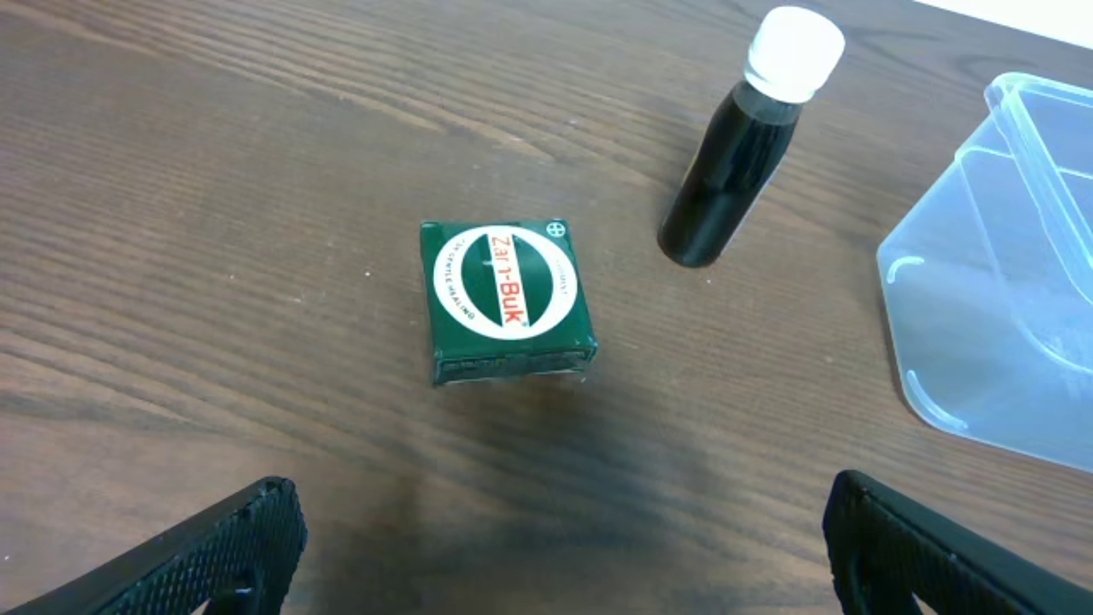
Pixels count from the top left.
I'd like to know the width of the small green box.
About 2.3 inches across.
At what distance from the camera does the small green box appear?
That's 8.1 inches.
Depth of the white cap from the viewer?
Approximately 7.6 inches.
